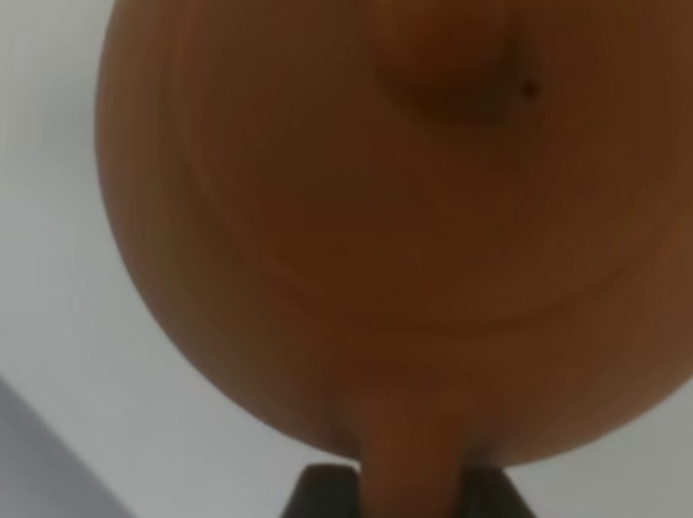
Q: How far off is the point at [11, 313] from whoever took this picture? I need it in millimetres. Roughly is fine.
A: 313 mm
Q: How far away from the viewer does the point at [597, 470] sit? I need it in millimetres. Roughly is fine.
A: 290 mm
Q: The point at [603, 452] — depth? I need it in millimetres. Roughly is fine.
A: 286 mm
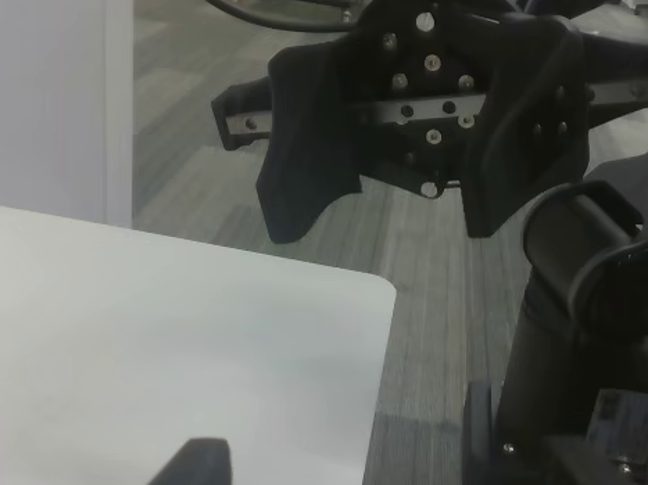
Q: How far off is the point at [287, 266] from whoever took this picture? I need it in millimetres. Roughly is fine.
A: 671 mm
Q: How far away from the viewer does the point at [408, 410] sit? I need it in millimetres. Roughly is fine.
A: 1542 mm
Q: The point at [293, 401] — depth? I need it in millimetres. Roughly is fine.
A: 529 mm
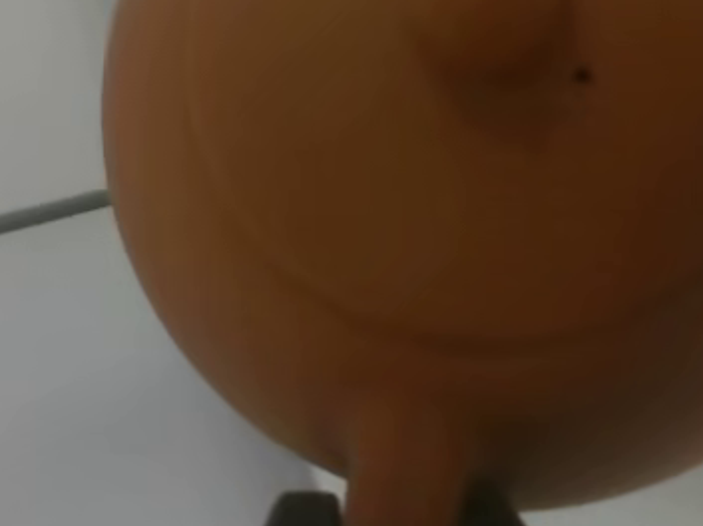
Q: How far off is the point at [28, 373] from whoever took this picture? I need it in millimetres. Roughly is fine.
A: 311 mm
Q: How far away from the viewer does the point at [32, 30] sit? I need it in millimetres. Roughly is fine.
A: 304 mm
Q: The point at [259, 485] — depth? I need it in millimetres. Roughly is fine.
A: 317 mm
